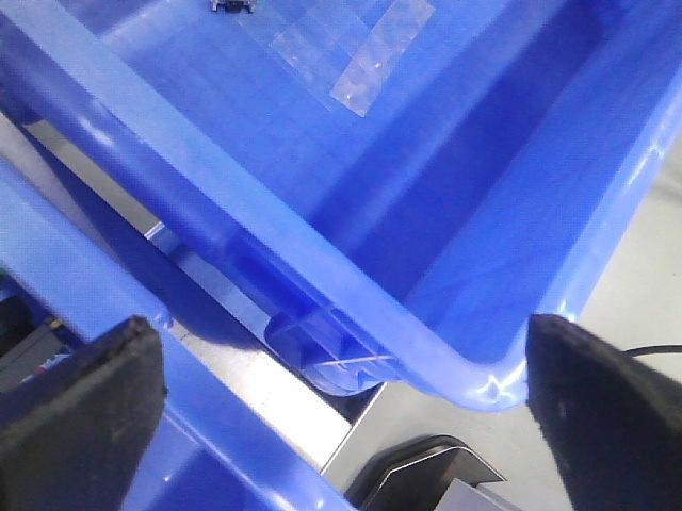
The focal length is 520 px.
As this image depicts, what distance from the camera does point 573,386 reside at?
0.321ft

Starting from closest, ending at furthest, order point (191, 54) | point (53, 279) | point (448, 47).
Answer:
point (53, 279)
point (191, 54)
point (448, 47)

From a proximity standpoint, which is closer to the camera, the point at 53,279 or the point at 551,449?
the point at 551,449

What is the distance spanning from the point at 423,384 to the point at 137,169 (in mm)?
119

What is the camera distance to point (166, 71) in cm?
32.9

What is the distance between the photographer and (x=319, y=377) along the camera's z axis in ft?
0.920

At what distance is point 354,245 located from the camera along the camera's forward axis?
347 mm

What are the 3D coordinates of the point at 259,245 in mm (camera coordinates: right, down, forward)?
(-27, 4, 172)

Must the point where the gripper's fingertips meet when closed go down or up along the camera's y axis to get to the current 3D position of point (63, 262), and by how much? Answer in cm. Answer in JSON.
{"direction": "up", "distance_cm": 2.5}

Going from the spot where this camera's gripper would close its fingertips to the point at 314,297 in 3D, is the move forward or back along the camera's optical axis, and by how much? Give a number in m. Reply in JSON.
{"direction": "forward", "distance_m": 0.064}

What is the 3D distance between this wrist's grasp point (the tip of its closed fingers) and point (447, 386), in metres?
0.066

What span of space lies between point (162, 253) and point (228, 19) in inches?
6.68

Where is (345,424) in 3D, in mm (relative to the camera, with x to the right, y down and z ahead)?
(2, 105, 291)

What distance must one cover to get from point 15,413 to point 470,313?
0.189 m

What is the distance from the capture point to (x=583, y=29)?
1.552 ft

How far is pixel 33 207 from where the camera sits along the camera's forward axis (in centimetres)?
14.7

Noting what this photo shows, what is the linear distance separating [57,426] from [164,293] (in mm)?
214

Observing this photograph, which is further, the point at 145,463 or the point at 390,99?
the point at 390,99

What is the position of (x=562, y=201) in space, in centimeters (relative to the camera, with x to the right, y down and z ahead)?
(10.2, -1.5, 24.5)

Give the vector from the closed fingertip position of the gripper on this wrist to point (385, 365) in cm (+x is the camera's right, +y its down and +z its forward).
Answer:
(1.6, 1.6, 7.9)

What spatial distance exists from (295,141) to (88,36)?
0.195 meters

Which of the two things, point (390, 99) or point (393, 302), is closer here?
point (393, 302)

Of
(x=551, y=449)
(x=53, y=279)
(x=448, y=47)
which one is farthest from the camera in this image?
(x=448, y=47)

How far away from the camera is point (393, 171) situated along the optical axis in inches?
14.71

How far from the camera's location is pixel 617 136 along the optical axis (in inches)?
9.90

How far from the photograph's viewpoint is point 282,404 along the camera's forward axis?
0.935ft

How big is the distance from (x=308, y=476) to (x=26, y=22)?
0.518 ft
